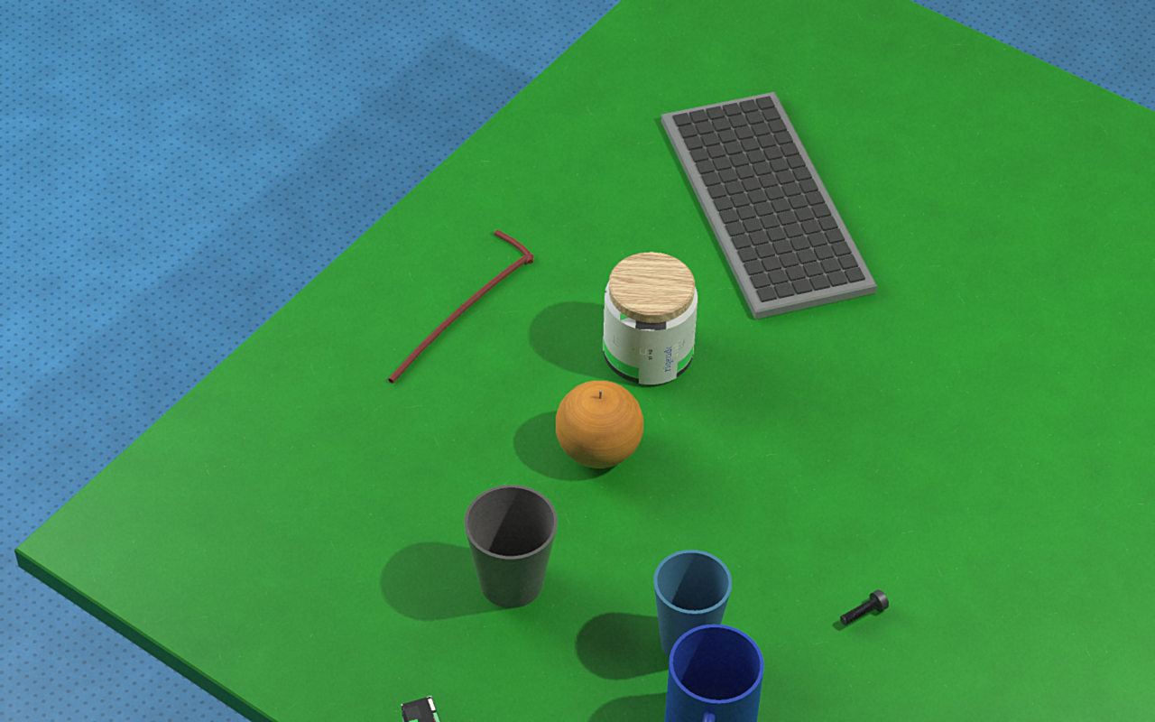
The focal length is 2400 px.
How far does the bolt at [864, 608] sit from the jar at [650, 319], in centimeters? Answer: 34 centimeters
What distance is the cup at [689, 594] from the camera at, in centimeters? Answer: 213 centimeters
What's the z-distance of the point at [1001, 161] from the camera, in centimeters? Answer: 256 centimeters
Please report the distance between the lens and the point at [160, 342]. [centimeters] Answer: 319 centimeters
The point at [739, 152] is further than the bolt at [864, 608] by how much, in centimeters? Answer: 38 centimeters
